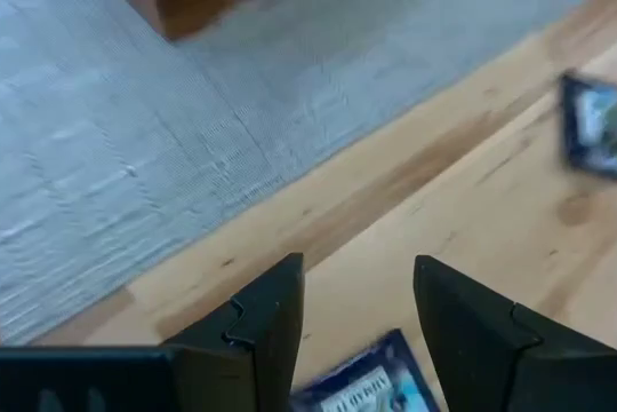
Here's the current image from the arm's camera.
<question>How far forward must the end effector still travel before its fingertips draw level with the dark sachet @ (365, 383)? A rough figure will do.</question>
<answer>Approx. 0.03 meters</answer>
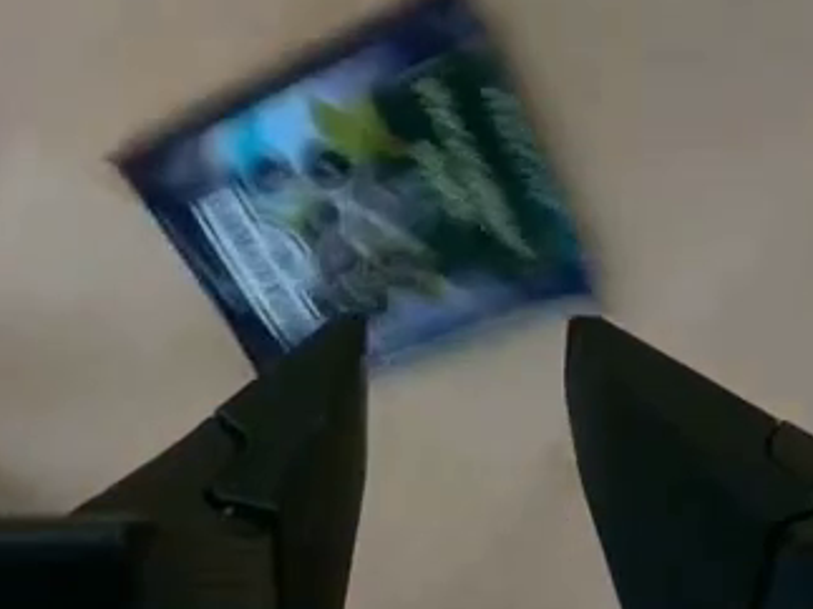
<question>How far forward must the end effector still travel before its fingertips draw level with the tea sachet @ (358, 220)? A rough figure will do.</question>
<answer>Approx. 0.05 meters</answer>
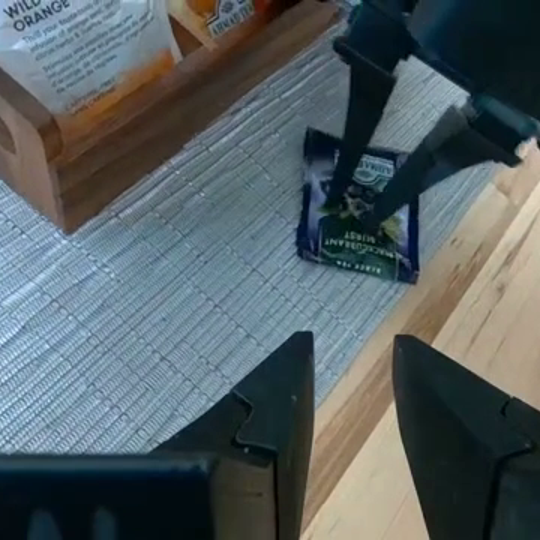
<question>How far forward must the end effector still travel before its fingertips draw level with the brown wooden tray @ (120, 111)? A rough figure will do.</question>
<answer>Approx. 0.08 meters</answer>
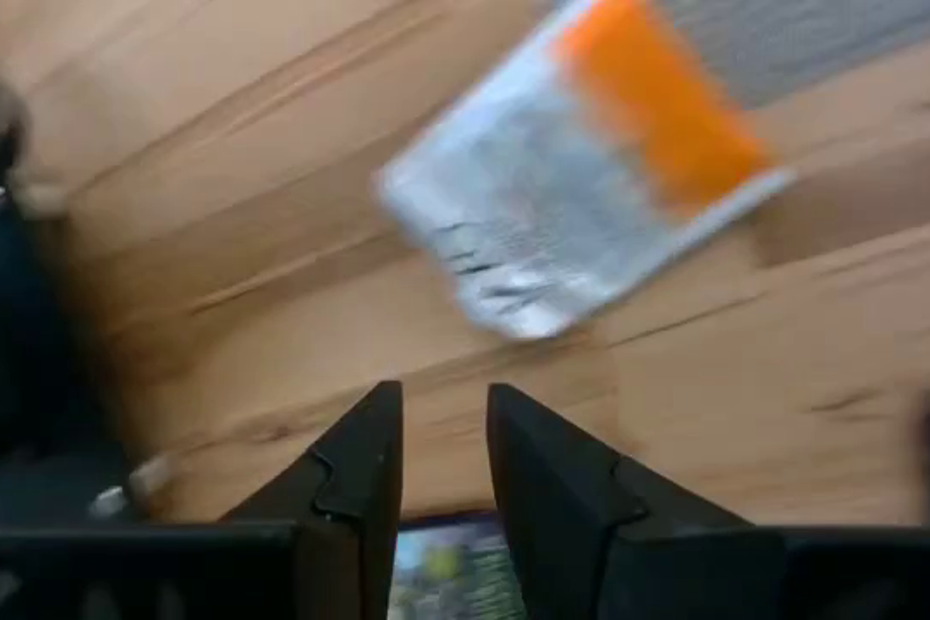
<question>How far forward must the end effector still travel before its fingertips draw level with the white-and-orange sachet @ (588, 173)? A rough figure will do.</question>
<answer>Approx. 0.05 meters</answer>
